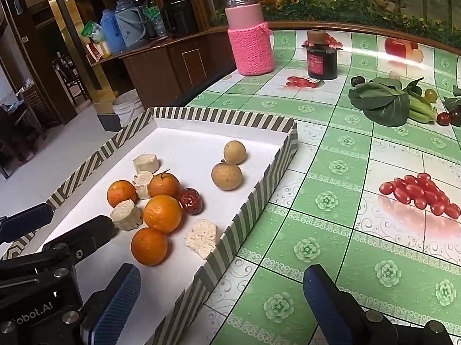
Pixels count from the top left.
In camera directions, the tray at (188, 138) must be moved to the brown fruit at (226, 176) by 1.9 inches right, 2.4 inches down and 3.8 inches back.
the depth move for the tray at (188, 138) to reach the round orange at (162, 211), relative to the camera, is closer
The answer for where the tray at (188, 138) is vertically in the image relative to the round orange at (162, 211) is up.
